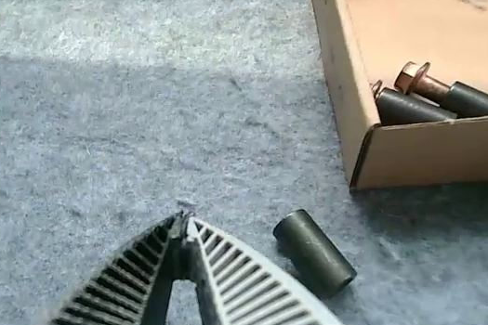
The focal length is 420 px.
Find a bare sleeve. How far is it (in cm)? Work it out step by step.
Location: (314, 252)
Edges: (282, 219), (340, 289)
Apparent span = √((340 − 282)² + (289 − 219)²) = 91 px
True span ≈ 3.5 cm
Depth = focal length × true span ÷ apparent span = 420 × 3.5 ÷ 91 = 16.2 cm
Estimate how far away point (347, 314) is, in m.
0.169
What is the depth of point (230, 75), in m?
0.244
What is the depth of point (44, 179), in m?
0.225
